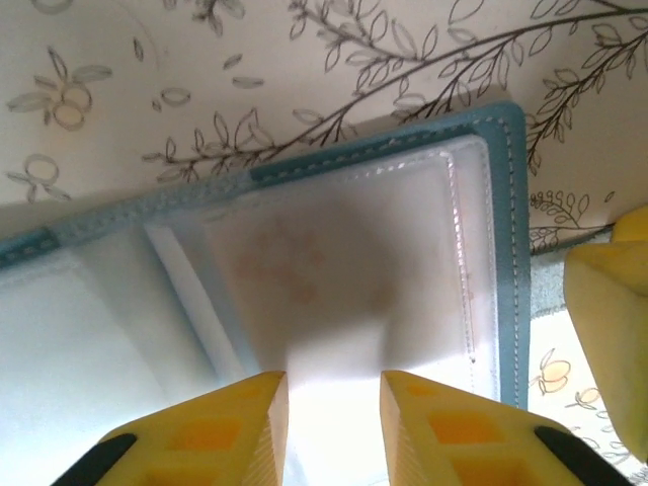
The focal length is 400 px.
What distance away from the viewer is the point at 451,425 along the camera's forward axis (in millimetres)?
70

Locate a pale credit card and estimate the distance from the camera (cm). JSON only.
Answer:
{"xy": [303, 263], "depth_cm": 8.9}

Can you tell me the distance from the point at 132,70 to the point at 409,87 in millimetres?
54

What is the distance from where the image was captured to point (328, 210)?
0.086 m

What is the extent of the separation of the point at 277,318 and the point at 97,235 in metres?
0.043

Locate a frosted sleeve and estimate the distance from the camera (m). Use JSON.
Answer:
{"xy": [425, 253], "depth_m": 0.093}

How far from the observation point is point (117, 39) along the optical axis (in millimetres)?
70

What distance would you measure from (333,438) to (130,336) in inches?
2.46

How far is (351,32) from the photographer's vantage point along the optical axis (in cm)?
7.5

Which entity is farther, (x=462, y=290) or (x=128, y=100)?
(x=462, y=290)

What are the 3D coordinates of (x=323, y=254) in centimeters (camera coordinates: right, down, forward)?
(-0.1, 0.2, 8.9)

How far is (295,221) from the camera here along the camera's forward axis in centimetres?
8.6

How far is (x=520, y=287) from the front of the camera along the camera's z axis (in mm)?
105

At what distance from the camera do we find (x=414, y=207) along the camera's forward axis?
0.291 feet

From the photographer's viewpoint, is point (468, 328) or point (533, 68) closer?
point (533, 68)

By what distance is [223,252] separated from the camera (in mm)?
86

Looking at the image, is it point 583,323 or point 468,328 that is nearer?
point 583,323

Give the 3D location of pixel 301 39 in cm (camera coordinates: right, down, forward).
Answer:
(-0.5, -3.8, 7.4)

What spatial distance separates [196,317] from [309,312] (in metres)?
0.026
